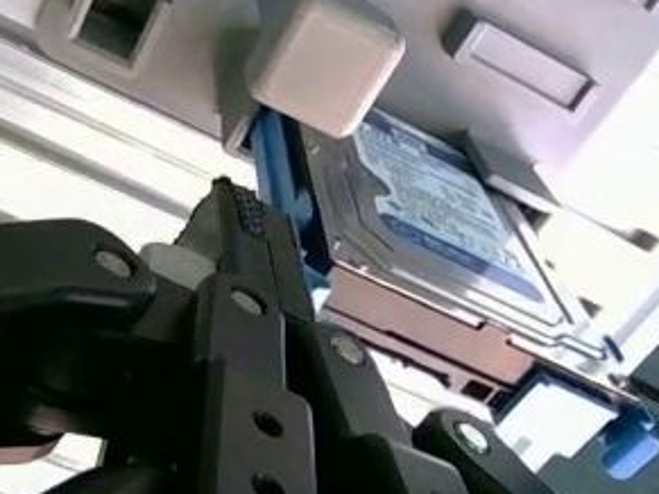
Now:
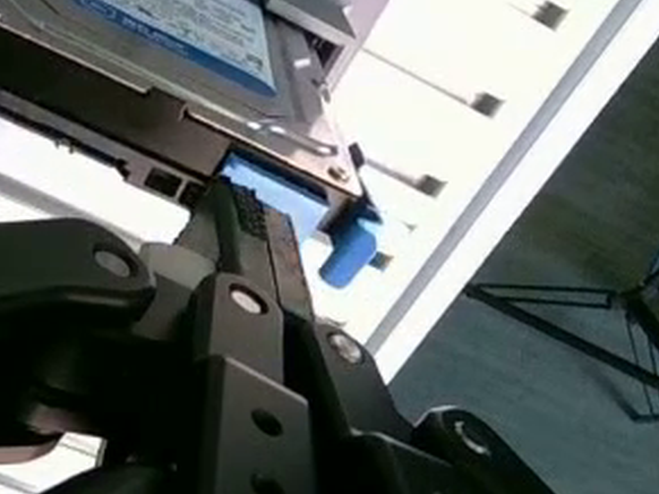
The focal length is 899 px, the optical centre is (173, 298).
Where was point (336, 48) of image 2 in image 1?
[542, 215]
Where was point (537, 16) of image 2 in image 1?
out of view
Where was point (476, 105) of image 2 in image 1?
[635, 240]
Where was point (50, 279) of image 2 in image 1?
on the gripper
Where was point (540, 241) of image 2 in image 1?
hidden
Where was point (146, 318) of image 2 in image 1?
on the gripper
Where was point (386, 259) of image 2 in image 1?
hidden
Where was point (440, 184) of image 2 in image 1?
[597, 307]
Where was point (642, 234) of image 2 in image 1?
out of view
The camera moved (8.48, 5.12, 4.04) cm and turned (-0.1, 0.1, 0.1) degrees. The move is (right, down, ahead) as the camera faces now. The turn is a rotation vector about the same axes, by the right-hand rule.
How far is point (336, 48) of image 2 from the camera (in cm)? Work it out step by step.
Same point in image 1: (542, 215)
Lens distortion: small
Without the rotation = (542, 215) rotated by (0.1, -0.1, -0.1) degrees = (540, 213)
Parallax in x = 540 - 336 = 204 px
Pixels from centre = 540 - 173 = 367 px
Depth = (focal length · move right - pixels from centre · move ahead) / parallax = (899 · 8.48 - 367 · 4.04) / 204 = (7623.52 - 1482.68) / 204 = 6140.84 / 204 = 30.1 cm
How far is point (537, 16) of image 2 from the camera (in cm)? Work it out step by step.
Same point in image 1: out of view, so can't triangulate
Depth ≈ 33.6 cm
